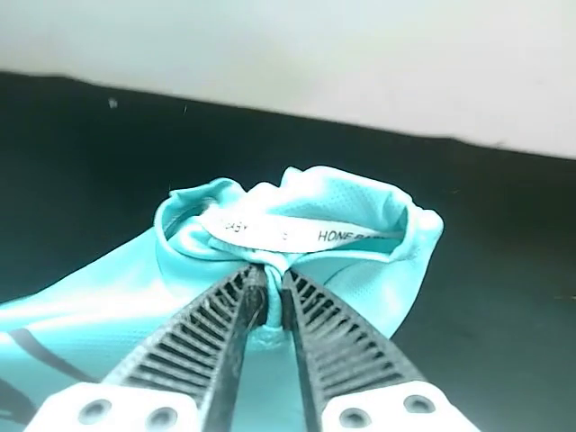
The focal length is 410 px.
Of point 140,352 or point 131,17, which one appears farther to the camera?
point 131,17

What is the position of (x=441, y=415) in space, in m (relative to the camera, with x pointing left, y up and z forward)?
(-0.029, -0.038, 0.075)

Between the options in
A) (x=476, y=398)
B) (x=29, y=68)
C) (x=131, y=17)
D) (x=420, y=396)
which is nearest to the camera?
(x=420, y=396)

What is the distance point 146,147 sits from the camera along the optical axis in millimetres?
412

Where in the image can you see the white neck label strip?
(297,232)

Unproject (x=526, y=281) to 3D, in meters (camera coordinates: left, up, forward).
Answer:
(-0.206, -0.060, 0.347)

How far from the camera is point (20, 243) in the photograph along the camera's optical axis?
1.223 feet

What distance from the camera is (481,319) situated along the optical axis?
0.334 meters

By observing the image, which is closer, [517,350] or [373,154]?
[517,350]

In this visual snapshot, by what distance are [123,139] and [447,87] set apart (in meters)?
0.318

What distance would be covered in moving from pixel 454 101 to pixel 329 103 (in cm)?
11.7

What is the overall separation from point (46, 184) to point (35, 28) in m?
0.153

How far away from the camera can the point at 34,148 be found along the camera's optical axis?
1.365 feet

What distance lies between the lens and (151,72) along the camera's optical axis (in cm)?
41.7

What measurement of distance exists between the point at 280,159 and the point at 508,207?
0.712 feet

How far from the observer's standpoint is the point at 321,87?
1.307ft

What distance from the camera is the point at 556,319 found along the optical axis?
1.089ft

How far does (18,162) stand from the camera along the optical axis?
41.0cm
